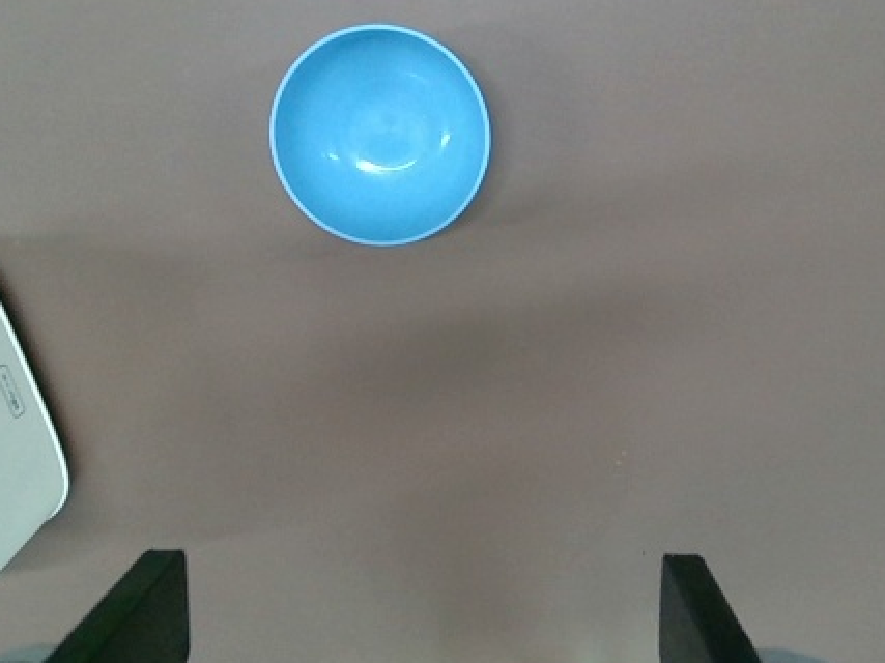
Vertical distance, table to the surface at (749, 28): 0 mm
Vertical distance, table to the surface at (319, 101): 28 mm
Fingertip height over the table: 402 mm
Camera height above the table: 542 mm
